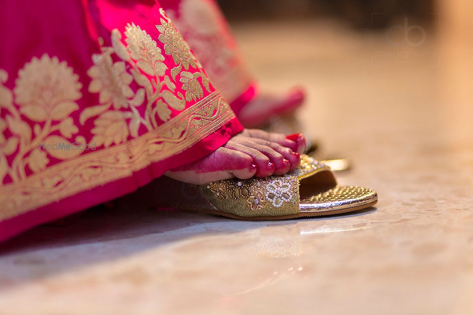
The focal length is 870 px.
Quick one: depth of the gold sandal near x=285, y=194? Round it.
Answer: around 28 in
